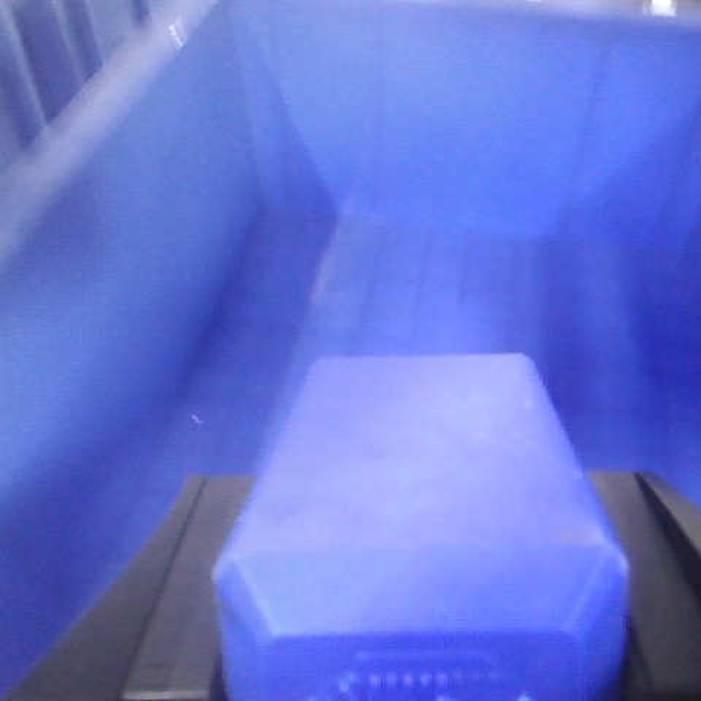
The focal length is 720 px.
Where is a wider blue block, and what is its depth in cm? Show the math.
Pixel: (422, 546)
Edge pixels: (235, 527), (608, 527)
Apparent size = 608 - 235 = 373 px
Real size ≈ 3.9 cm
Distance from the camera = focal length × real size / apparent size = 720 × 3.9 / 373 = 7.5 cm
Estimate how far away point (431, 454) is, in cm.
9.0
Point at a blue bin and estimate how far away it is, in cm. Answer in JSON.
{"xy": [636, 203], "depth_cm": 51.1}
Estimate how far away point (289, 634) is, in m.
0.067
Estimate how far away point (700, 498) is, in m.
0.389
